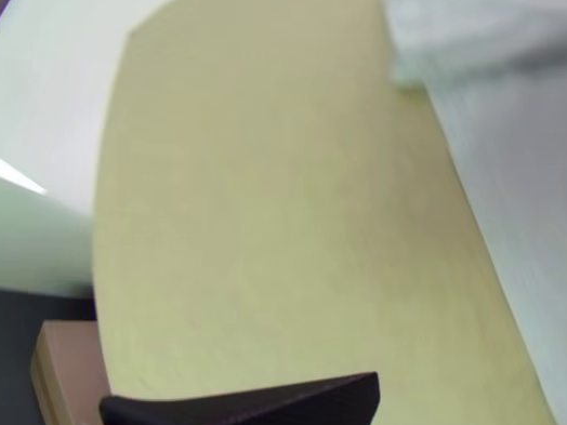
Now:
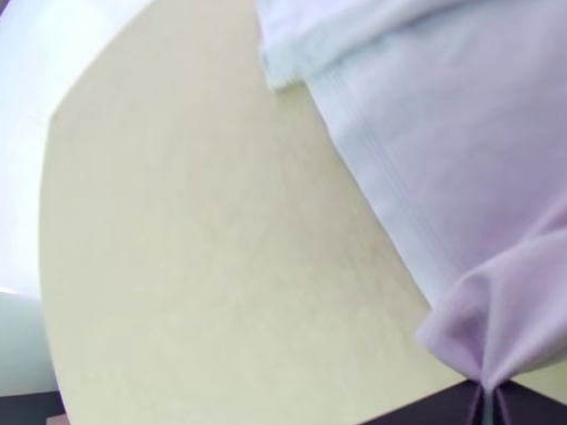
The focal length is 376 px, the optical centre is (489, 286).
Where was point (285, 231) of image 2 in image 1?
[391, 217]
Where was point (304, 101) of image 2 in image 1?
[424, 106]
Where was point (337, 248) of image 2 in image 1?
[437, 243]
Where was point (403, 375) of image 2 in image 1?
[471, 358]
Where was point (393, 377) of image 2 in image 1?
[463, 359]
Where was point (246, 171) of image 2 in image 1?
[360, 153]
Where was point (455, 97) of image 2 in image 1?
[555, 143]
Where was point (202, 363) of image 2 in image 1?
[281, 313]
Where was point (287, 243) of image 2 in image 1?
[392, 228]
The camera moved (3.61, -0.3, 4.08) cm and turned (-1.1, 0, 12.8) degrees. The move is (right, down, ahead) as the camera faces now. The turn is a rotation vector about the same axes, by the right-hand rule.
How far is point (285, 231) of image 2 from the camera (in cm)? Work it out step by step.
Match in image 1: (391, 217)
Lens distortion: too large to triangulate
Depth by eye ≈ 15.9 cm
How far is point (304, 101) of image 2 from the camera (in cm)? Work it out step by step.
Match in image 1: (424, 106)
Lens distortion: too large to triangulate
Depth by eye ≈ 16.6 cm
